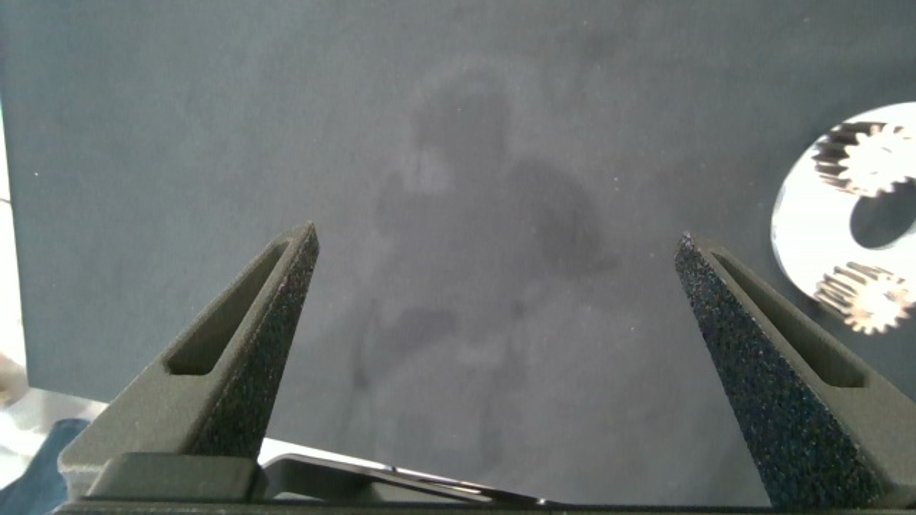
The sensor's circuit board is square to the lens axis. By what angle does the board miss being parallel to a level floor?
18°
